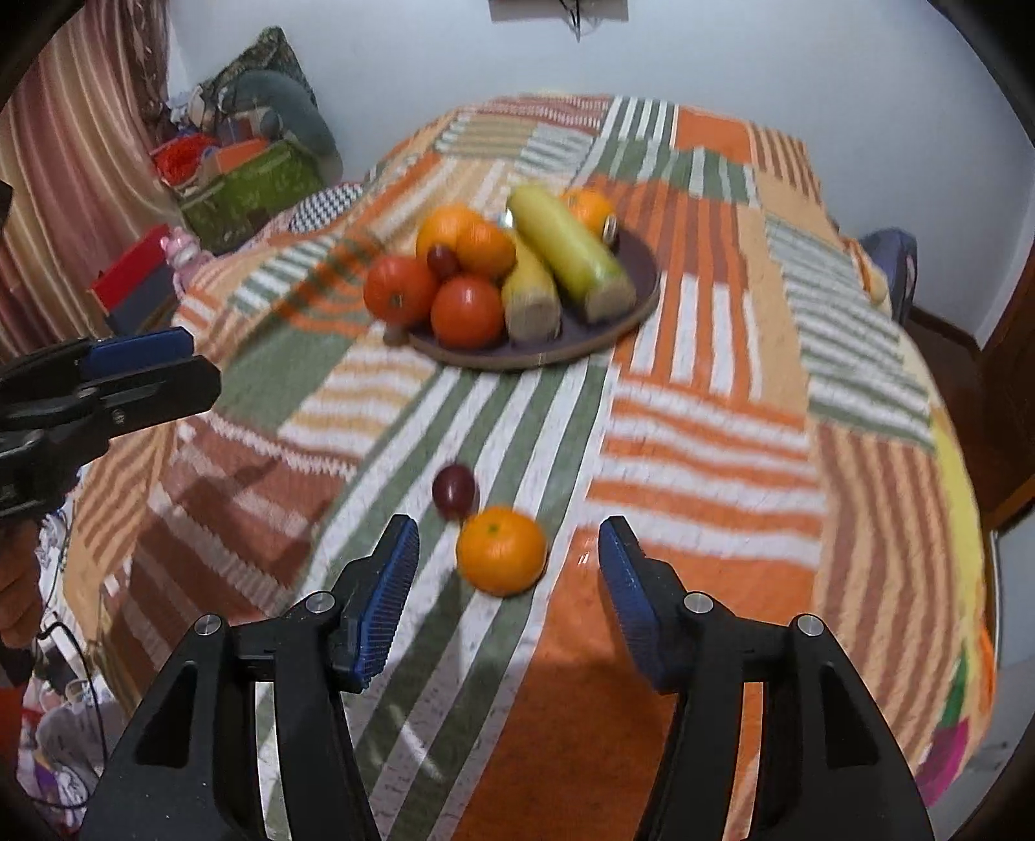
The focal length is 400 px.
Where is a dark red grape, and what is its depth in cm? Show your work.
Position in the image: (452, 489)
Opposite edges: (432, 501), (477, 484)
Size in pixels = sqrt((477 - 432)**2 + (501 - 484)**2) = 48 px
Actual size ~ 2.1 cm
Depth = focal length * actual size / size in pixels = 400 * 2.1 / 48 = 17.5 cm
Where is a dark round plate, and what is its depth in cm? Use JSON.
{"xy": [644, 303], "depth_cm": 22.7}
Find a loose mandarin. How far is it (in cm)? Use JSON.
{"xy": [501, 550], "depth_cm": 13.6}
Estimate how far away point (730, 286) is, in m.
0.249
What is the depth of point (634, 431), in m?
0.185
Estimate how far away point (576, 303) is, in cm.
22.7
